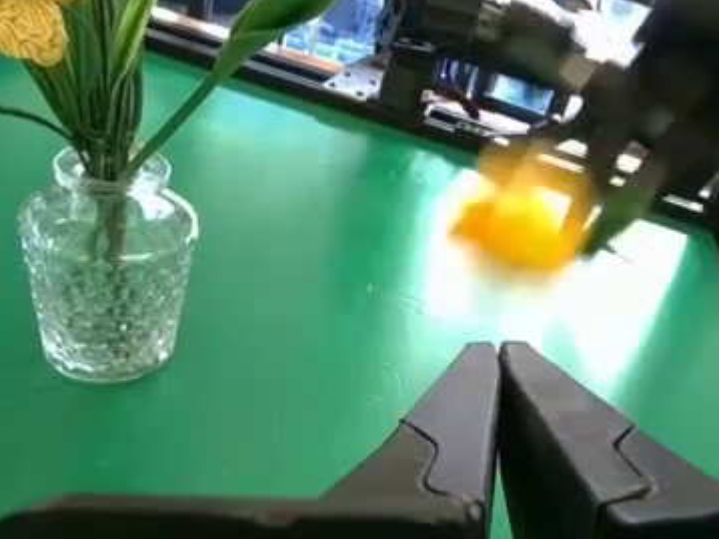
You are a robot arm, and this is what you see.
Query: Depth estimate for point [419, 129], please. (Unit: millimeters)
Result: 717mm.
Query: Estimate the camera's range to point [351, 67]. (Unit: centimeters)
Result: 81.1cm.
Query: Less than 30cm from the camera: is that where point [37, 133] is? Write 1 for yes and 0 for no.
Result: 0
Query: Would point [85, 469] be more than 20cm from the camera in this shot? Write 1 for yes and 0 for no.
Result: 1
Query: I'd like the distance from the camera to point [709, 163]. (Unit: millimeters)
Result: 284mm.
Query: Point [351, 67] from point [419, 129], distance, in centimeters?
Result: 15.5cm.
